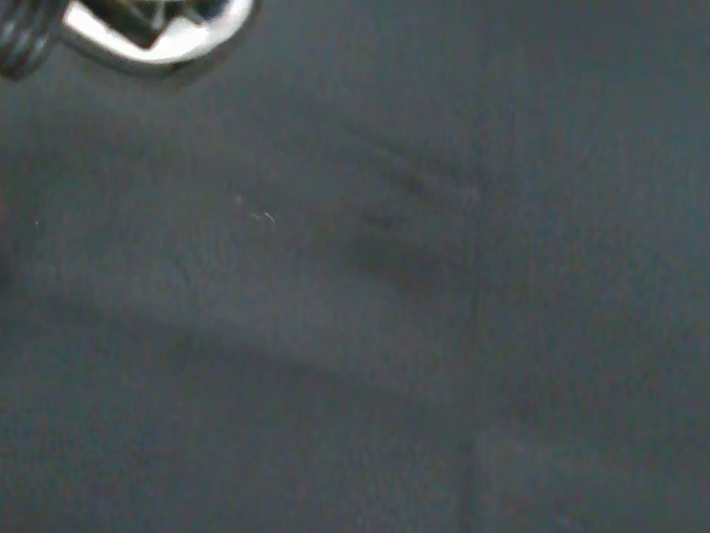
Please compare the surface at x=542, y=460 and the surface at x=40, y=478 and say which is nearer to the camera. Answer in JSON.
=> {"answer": "surface at x=40, y=478"}
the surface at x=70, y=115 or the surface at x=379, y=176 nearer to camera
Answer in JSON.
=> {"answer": "surface at x=70, y=115"}
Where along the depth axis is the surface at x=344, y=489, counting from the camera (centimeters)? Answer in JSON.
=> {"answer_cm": 31.1}
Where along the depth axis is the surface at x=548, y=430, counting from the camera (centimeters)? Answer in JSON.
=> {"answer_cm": 36.2}
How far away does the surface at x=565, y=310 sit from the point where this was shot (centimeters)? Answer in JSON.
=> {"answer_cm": 39.9}
